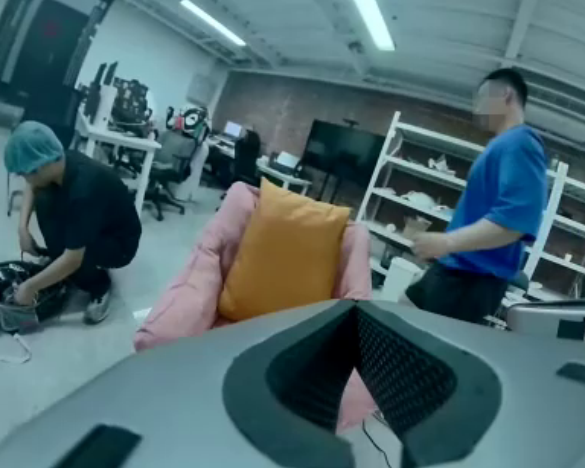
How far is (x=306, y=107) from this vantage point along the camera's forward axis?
143.57 inches

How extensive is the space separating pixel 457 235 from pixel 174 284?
2.699ft

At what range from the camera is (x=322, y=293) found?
0.79 metres

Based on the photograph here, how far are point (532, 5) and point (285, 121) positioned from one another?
3862mm

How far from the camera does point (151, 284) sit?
1619mm

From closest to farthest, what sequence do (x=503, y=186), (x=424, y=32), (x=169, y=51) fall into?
(x=503, y=186) → (x=424, y=32) → (x=169, y=51)

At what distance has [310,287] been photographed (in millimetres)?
785

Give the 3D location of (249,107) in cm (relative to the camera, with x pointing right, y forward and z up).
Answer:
(-101.5, 444.3, 258.4)

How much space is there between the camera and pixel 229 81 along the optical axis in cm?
484.7

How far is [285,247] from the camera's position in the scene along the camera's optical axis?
2.593 ft

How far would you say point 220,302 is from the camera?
2.514ft

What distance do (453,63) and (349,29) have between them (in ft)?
4.63

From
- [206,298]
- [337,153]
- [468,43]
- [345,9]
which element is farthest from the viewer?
[337,153]

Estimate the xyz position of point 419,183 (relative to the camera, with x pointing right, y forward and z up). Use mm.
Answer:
(1669, 2675, 634)

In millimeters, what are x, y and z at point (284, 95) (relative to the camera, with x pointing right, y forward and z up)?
(-265, 3927, 2596)

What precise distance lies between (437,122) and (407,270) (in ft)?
6.83

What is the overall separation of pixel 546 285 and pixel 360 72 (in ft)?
13.25

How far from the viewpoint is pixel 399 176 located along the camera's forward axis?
2.82m

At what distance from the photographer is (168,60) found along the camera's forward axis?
365.3 cm

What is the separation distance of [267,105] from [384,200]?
299.8cm

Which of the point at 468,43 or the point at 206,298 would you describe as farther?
the point at 468,43

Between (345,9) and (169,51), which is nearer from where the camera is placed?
(345,9)

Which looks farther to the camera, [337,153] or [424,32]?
[337,153]
